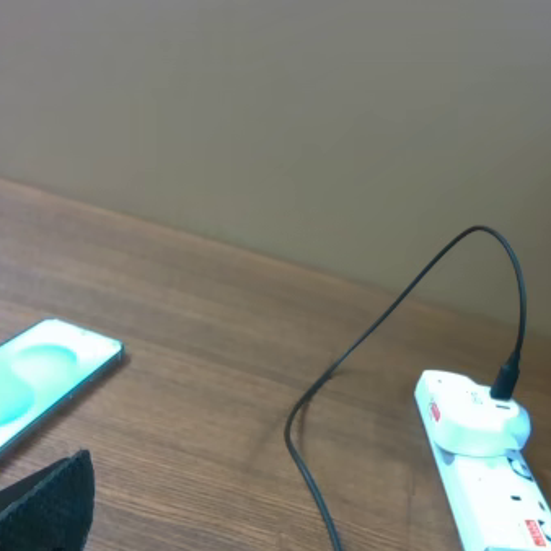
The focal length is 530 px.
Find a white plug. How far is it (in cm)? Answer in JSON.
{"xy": [478, 426], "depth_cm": 36.1}
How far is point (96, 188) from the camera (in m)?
0.631
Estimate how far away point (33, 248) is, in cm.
50.5
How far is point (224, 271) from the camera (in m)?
0.574
